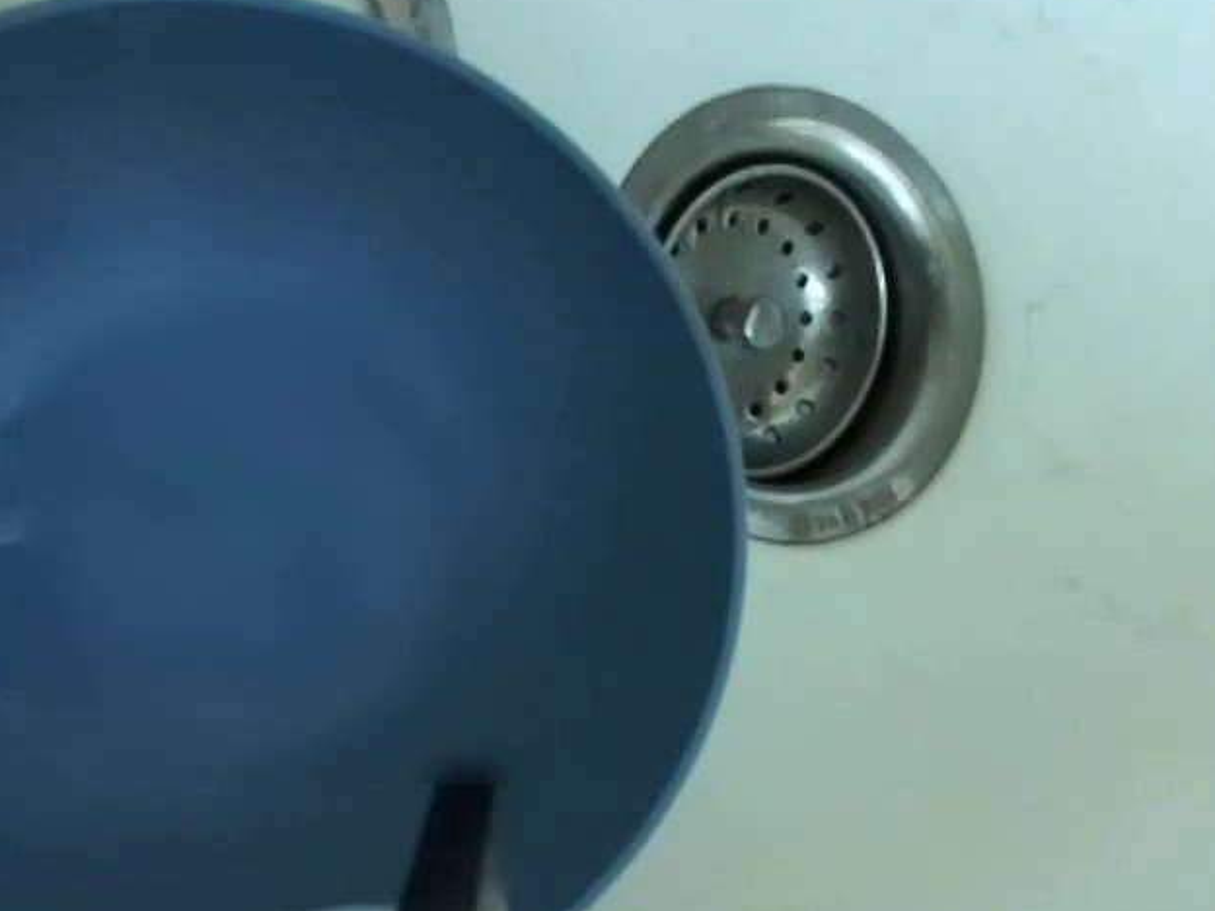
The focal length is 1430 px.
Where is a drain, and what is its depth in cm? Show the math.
Position in the image: (838, 287)
Endpoints: (752, 91), (903, 504)
Apparent size = sqrt((903 - 752)**2 + (504 - 91)**2) = 440 px
True size ~ 11.1 cm
Distance = focal length * true size / apparent size = 1430 * 11.1 / 440 = 36.1 cm
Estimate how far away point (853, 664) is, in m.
0.38
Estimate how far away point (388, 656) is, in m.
0.27
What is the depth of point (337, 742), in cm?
26.7
